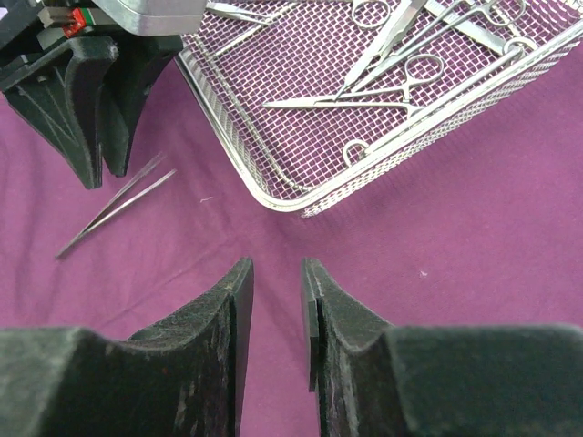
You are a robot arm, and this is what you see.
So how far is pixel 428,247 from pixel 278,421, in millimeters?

163 millimeters

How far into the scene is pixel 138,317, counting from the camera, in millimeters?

285 millimeters

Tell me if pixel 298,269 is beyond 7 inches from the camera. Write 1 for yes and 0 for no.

1

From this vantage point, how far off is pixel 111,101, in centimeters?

24.1 centimeters

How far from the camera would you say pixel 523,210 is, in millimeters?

248 millimeters

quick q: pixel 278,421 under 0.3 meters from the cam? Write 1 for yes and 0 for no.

1

